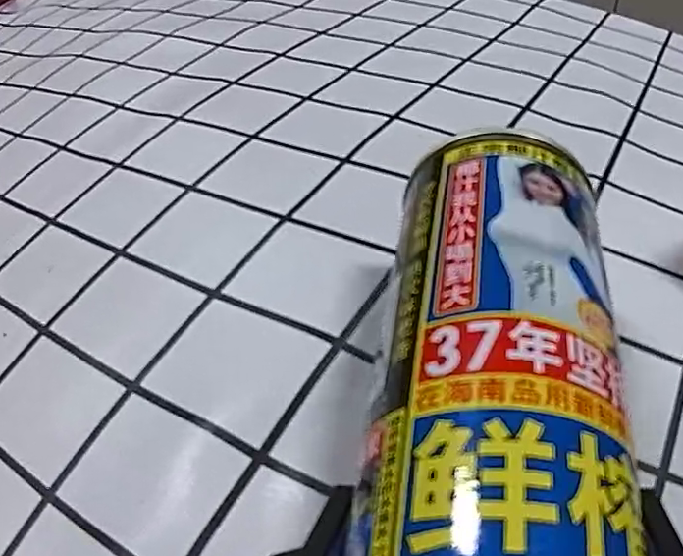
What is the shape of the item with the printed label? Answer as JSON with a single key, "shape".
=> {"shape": "cylinder"}
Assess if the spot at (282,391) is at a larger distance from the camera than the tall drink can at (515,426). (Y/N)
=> Y
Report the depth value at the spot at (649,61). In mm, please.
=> roughly 309 mm
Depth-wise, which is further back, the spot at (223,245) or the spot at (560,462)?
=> the spot at (223,245)
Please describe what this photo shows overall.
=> A can with a colorful printed label, including Chinese writing and a picture of a woman in white, stands out against a white surface covered in a grid of black lines. Parts of a dark gripper can be seen at the bottom edge on either side of the can.
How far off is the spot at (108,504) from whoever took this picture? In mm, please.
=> roughly 134 mm
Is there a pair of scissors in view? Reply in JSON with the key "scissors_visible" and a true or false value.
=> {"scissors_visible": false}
